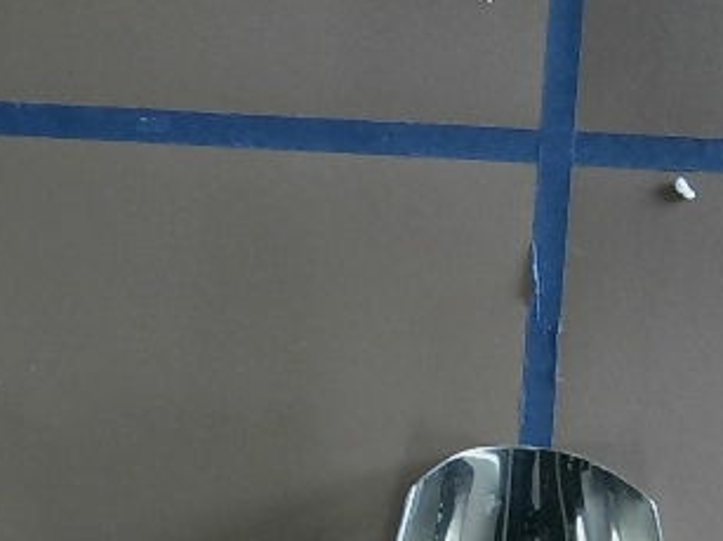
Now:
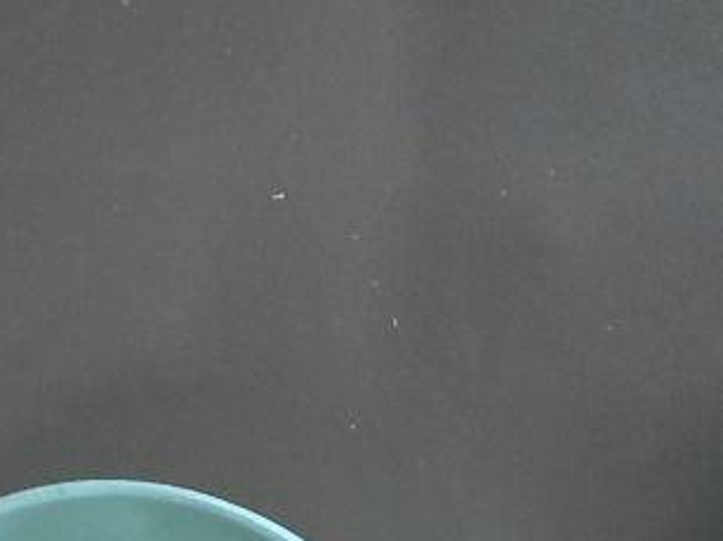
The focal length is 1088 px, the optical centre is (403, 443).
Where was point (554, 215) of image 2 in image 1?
[35, 399]
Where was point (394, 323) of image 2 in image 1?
out of view
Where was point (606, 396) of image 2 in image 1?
[77, 531]
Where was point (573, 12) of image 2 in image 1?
[44, 251]
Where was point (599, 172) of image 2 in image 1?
[66, 368]
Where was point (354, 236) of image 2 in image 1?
out of view
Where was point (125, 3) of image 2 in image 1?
out of view
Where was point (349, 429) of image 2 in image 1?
out of view
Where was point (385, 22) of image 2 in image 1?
out of view
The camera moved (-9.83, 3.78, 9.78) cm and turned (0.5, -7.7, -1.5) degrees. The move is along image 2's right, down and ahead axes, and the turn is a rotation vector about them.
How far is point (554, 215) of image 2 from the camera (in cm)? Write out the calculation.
In image 1: (35, 399)
Lens distortion: small
With the camera's turn undone = (35, 399) rotated by (-0.5, 7.7, 1.5) degrees = (193, 402)
Disparity in x = 193 − 554 = -361 px
Pixels from centre = 193 − 403 = -210 px
Depth = (focal length × move right − pixels from centre × move ahead) ÷ disparity = (1088 × (-9.83) − (-210) × 9.78) ÷ (-361) = (-10695.04 − (-2053.8)) ÷ (-361) = -8641.24 ÷ (-361) = 23.9 cm
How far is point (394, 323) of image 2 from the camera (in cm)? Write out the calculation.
In image 1: out of view, so can't triangulate
Depth by eye ≈ 24.5 cm
